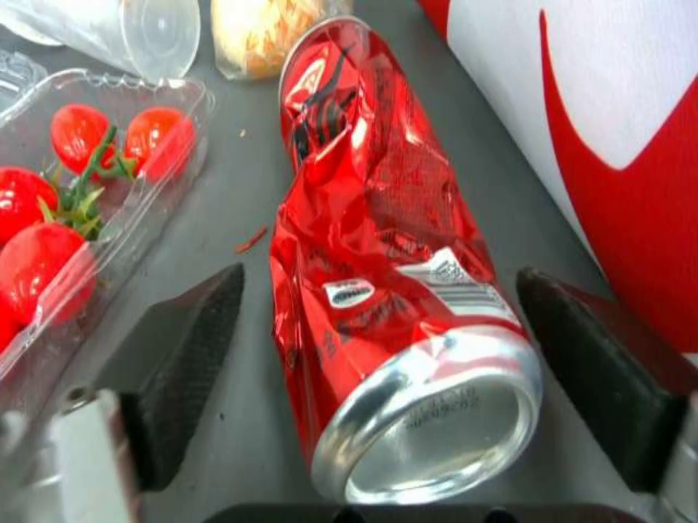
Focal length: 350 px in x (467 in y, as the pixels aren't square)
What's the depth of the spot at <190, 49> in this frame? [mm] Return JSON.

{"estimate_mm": 246}

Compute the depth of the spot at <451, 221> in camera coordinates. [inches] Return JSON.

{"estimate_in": 4.1}

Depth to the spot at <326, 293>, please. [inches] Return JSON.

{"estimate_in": 3.3}

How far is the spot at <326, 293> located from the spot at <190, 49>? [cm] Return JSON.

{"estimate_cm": 22.7}

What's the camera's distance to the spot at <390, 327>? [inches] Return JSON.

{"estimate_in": 2.9}

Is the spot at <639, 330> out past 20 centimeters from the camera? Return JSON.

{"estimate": false}

